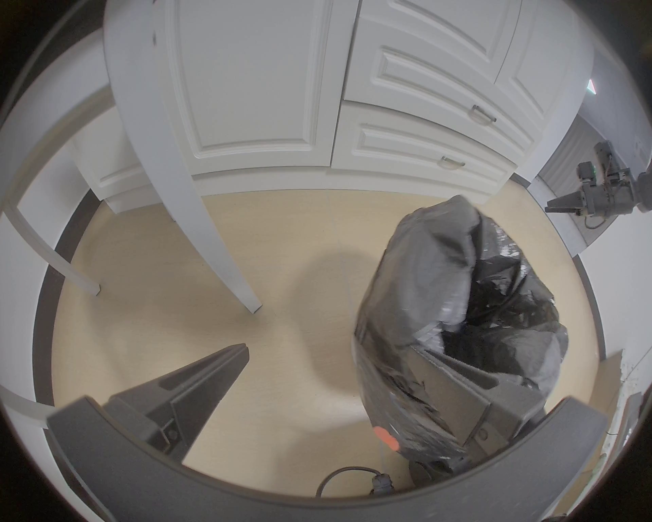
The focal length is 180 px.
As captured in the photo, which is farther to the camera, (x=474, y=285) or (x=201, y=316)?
(x=201, y=316)

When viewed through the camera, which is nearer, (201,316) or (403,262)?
(403,262)

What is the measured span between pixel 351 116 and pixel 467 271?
41.2 centimetres

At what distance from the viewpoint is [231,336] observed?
28.8 cm

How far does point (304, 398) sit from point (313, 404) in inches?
0.70

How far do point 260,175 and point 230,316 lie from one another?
0.370 metres

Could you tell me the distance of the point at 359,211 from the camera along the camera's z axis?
49.5 centimetres

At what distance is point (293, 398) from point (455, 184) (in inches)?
31.79

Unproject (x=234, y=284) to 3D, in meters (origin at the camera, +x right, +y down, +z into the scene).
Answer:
(-0.118, 0.030, 0.211)

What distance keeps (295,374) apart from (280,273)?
0.660 ft

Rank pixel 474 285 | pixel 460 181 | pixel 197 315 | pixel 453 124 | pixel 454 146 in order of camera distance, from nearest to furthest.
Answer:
pixel 474 285, pixel 197 315, pixel 453 124, pixel 454 146, pixel 460 181

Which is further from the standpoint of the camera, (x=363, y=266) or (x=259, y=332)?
(x=363, y=266)

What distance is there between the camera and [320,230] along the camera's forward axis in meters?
0.440

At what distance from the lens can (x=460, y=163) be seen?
445 mm

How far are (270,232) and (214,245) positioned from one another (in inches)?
10.95

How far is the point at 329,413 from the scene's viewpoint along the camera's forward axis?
241mm

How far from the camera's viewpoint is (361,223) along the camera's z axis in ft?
1.552

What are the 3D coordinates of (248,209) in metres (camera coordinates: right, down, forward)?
(-0.212, -0.142, 0.448)

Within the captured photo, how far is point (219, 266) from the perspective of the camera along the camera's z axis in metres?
0.169

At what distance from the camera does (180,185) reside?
8.9 centimetres

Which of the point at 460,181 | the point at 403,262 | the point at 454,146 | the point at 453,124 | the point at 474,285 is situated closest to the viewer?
the point at 403,262

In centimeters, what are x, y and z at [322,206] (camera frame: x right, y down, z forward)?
(-1.1, -15.6, 48.6)

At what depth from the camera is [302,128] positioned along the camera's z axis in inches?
13.52
